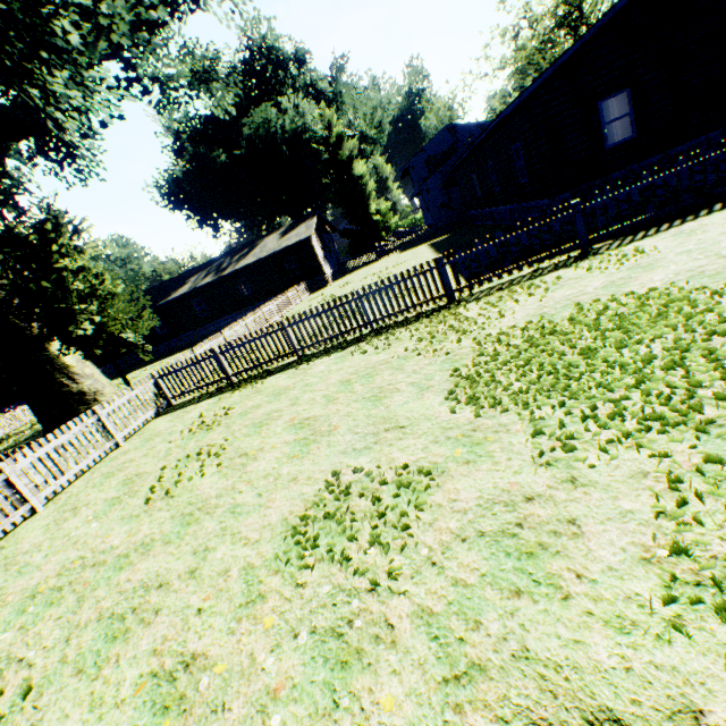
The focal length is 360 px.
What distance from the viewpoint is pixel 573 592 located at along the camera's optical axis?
233cm

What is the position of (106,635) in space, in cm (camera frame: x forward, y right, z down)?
(366, -259, 275)

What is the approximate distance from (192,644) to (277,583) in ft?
2.68

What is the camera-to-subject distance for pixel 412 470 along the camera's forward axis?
4117 mm

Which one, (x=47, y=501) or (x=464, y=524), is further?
(x=47, y=501)

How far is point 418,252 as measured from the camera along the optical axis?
2803 cm

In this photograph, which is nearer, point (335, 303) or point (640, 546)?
point (640, 546)

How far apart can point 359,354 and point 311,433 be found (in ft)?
11.5

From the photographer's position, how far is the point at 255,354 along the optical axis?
458 inches

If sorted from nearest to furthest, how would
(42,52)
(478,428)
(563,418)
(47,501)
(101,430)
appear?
(563,418) → (478,428) → (47,501) → (101,430) → (42,52)

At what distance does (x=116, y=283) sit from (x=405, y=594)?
1444 cm

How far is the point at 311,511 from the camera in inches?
164

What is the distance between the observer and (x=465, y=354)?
650 centimetres

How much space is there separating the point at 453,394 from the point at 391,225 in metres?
36.5

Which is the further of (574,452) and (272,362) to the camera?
(272,362)

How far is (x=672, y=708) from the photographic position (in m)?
1.72

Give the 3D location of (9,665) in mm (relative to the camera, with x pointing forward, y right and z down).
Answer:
(3832, -3730, 3191)

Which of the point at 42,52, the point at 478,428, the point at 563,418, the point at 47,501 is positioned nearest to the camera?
the point at 563,418

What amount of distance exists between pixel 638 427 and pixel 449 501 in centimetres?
184

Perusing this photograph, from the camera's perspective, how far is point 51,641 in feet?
12.8

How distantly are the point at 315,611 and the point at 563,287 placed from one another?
751cm

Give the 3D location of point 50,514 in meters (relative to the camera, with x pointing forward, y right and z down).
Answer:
(7.52, -6.47, 3.14)

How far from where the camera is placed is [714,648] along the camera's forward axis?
1849 mm
